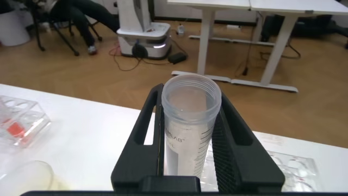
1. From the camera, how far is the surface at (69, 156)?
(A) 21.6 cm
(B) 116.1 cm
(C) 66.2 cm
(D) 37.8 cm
D
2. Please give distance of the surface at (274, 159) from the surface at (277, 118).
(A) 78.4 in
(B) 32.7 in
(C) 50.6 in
C
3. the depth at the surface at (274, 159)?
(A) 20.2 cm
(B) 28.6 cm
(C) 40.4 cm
B
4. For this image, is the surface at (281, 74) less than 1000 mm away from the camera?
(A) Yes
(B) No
B
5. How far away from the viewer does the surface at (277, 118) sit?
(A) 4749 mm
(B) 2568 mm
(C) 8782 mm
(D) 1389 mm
D
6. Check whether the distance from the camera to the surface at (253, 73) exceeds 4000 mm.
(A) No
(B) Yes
A
